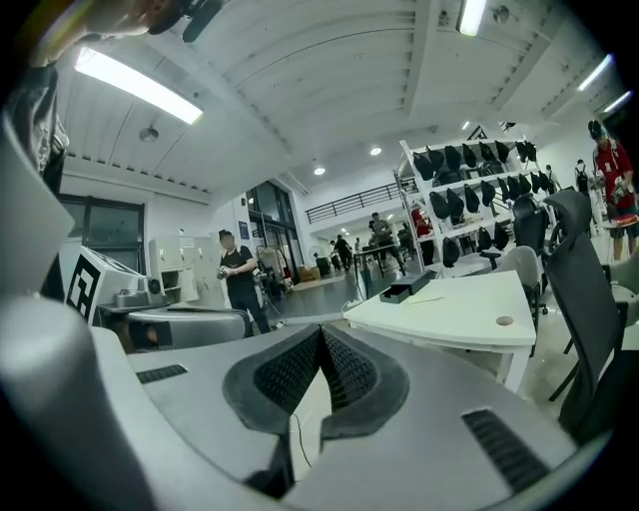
[request] Give me the range from the camera to the point at 238,207. Round it.
[reply] 12 feet
[request] Depth-wise, the point at 256,225 or the point at 189,336: which comes first?
[reply] the point at 189,336
[request] I'm checking: the point at 439,344 further than 0.5 feet from the camera?
[reply] yes
[request] So is the point at 287,286 further from the camera than 11 feet, would you say?
[reply] yes
